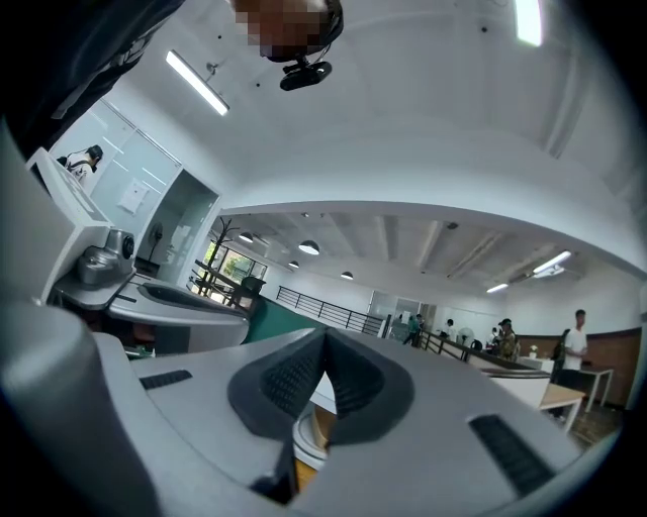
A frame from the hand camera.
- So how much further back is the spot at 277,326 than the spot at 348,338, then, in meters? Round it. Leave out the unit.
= 1.10
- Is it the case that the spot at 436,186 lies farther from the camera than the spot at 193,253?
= No.
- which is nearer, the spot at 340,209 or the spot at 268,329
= spot at 268,329
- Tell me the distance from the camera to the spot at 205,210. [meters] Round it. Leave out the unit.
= 2.67
